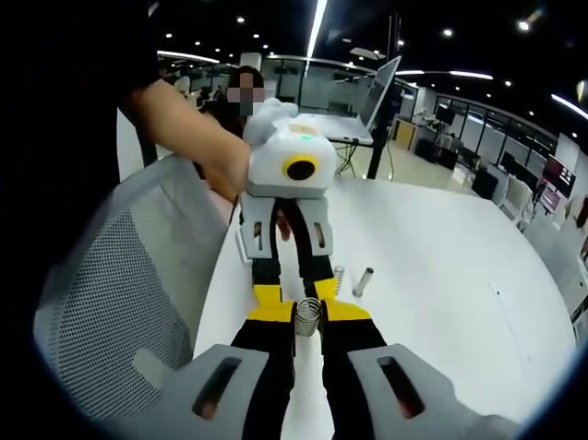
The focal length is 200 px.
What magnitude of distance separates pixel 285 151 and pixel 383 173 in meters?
2.97

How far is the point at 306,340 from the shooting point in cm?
21.1

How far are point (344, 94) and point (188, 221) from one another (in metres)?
5.51

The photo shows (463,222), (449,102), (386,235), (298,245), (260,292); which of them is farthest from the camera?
(449,102)

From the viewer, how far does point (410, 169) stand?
3.13 meters

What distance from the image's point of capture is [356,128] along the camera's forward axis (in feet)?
1.72

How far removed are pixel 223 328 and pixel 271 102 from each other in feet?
0.85

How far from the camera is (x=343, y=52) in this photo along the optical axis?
3.72m

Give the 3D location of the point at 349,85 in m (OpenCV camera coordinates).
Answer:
(1.470, -3.659, 4.226)

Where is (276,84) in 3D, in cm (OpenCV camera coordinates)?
(-52.2, -373.6, 443.6)

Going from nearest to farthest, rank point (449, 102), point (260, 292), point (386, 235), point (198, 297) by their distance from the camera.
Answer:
point (260, 292)
point (198, 297)
point (386, 235)
point (449, 102)

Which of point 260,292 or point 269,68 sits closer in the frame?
point 260,292

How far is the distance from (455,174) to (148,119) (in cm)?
559.7

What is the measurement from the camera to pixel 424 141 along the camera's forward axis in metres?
3.78

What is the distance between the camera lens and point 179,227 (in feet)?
0.86

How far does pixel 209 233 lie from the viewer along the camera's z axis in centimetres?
32.4

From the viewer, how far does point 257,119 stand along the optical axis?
0.14 meters

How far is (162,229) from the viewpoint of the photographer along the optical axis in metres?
0.23

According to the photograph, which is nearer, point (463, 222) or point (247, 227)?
point (247, 227)

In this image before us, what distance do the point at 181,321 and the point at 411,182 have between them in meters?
3.20

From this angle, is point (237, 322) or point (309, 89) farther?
point (309, 89)

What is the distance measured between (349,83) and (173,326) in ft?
19.03

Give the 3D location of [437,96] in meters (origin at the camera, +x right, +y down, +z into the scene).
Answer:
(4.224, -3.681, 3.736)
